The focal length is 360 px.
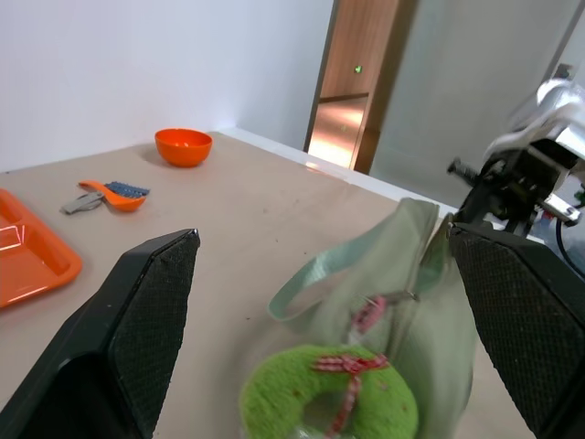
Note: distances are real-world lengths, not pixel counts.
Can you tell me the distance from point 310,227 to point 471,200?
29.5 centimetres

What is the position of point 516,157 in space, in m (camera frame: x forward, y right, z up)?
(0.278, 0.173, 0.048)

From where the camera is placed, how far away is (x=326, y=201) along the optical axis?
0.665 metres

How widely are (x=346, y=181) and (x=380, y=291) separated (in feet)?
1.881

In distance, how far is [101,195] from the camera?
20.26 inches

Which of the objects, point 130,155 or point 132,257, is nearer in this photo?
point 132,257

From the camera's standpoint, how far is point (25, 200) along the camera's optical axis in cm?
49.0

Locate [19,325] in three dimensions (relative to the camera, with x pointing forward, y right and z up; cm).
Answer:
(31.8, -24.7, -9.5)

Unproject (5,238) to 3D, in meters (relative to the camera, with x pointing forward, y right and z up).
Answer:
(0.401, -0.328, -0.021)

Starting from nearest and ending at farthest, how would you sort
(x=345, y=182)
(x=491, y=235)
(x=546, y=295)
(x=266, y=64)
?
(x=546, y=295), (x=491, y=235), (x=345, y=182), (x=266, y=64)

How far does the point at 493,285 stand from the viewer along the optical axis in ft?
0.267

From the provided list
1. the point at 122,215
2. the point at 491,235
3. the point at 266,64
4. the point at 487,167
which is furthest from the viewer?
the point at 266,64

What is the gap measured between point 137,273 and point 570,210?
31.6 centimetres

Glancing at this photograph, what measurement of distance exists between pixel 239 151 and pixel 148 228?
38.9cm

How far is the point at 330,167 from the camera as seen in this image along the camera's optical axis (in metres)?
0.848

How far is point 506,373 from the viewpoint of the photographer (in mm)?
75

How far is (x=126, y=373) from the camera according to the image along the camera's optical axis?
2.41 inches

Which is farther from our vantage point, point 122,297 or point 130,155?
point 130,155

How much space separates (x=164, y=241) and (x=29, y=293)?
0.336 m

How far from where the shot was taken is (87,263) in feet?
1.323

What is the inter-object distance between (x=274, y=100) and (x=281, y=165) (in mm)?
401

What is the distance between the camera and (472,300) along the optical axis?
0.295ft

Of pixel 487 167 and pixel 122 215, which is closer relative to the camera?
pixel 487 167
